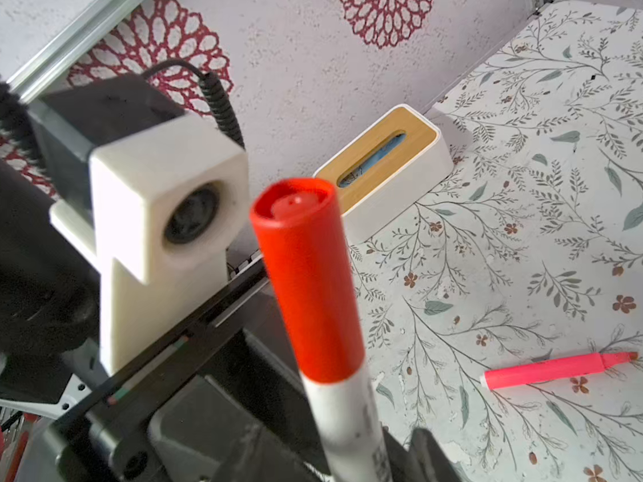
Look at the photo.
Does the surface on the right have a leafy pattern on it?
Yes, it is covered with a pattern of leaves and small flowers.
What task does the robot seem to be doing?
Picking up or moving markers
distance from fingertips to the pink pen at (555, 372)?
306 millimetres
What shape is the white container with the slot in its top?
It is a rectangular box with rounded corners.
